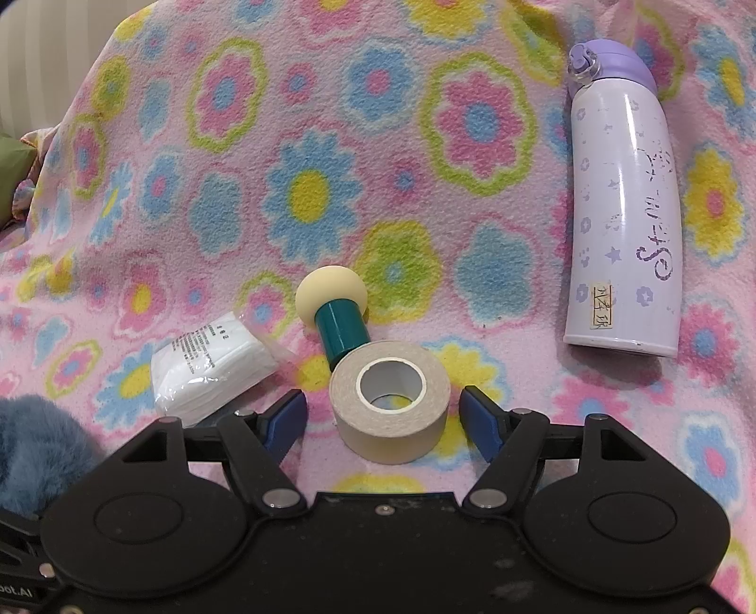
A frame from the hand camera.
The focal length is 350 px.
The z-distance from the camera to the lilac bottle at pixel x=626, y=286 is 13 cm.
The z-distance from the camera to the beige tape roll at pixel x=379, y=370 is 14 cm.
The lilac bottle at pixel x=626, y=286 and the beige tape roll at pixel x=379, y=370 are 11 cm apart.
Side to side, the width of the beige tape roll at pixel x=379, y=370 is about 5 cm.
